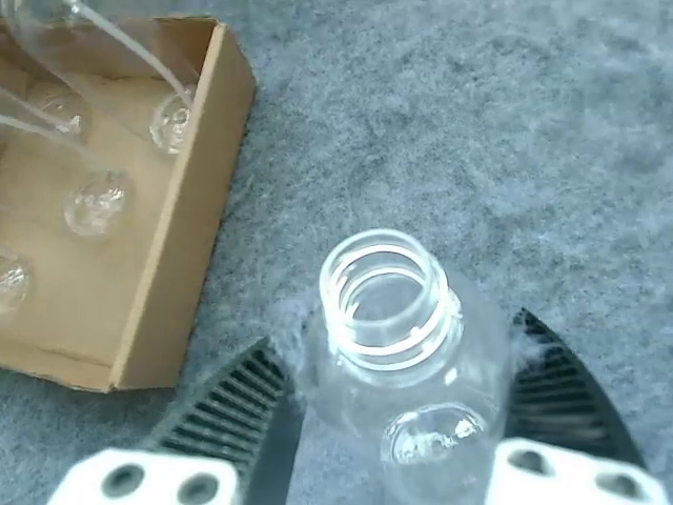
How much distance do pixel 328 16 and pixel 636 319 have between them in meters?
0.196

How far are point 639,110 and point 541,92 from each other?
0.129 feet

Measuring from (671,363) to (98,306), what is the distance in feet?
0.786

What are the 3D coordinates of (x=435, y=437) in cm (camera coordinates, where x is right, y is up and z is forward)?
(2.4, -4.5, 11.6)

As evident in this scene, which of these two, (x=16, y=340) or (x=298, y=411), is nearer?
(x=298, y=411)

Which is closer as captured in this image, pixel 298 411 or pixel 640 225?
pixel 298 411

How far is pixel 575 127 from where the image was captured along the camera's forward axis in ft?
0.653

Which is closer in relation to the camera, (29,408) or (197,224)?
(197,224)

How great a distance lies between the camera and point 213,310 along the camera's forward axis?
215mm

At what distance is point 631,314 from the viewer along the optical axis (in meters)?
0.176

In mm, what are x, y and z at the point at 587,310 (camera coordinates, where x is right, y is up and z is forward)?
(95, -23, 180)

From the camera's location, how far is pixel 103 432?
0.694 ft

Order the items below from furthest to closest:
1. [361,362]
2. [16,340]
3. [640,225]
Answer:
[16,340] > [640,225] > [361,362]

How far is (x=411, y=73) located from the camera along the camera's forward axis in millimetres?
223

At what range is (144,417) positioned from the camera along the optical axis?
20.9 cm

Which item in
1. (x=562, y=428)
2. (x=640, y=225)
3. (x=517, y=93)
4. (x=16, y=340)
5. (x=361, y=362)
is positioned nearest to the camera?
(x=562, y=428)

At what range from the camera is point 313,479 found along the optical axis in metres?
0.186

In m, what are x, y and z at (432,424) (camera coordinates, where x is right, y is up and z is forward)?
(0.023, -0.042, 0.116)

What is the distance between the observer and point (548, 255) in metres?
0.188

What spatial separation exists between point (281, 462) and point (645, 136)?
0.614 ft

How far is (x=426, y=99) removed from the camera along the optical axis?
21.8cm

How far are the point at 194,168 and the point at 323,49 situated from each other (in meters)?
0.096

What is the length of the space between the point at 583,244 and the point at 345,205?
0.098m
